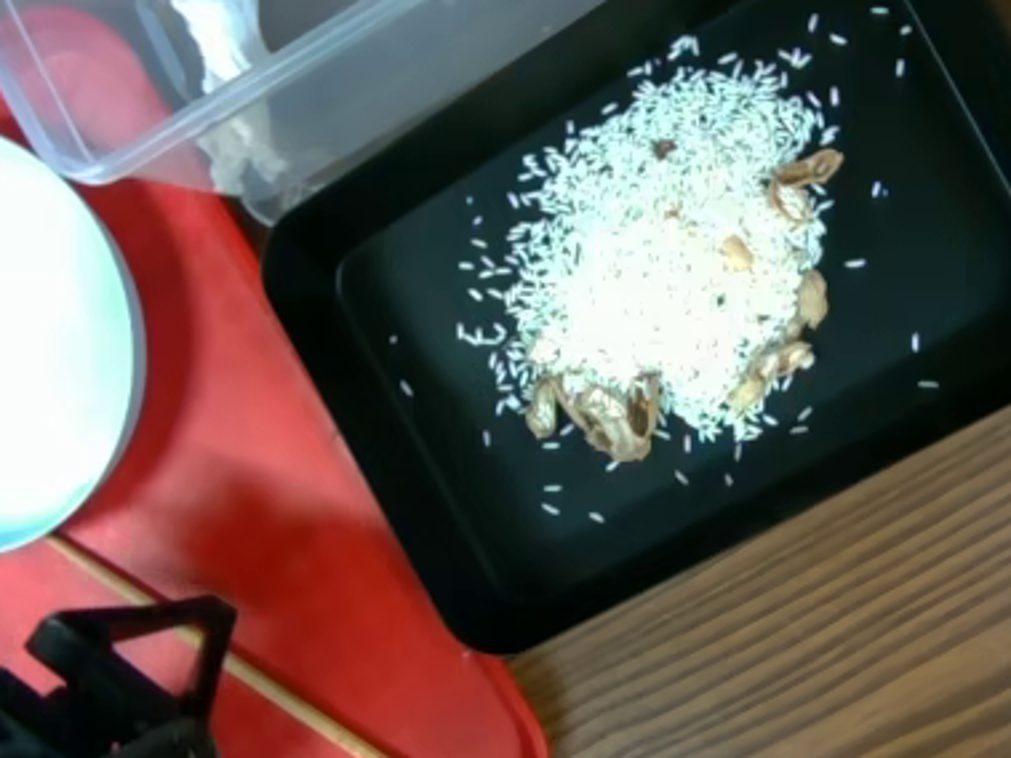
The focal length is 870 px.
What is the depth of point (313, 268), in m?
0.345
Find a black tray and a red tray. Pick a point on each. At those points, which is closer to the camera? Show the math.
Black tray: at (996, 276), depth ≈ 31.8 cm
Red tray: at (236, 516), depth ≈ 37.7 cm
Compare the depths: 31.8 < 37.7
Closer: black tray
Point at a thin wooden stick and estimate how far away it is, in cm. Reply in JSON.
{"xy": [70, 548], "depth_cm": 39.0}
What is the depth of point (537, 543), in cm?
35.7
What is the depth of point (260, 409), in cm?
37.1
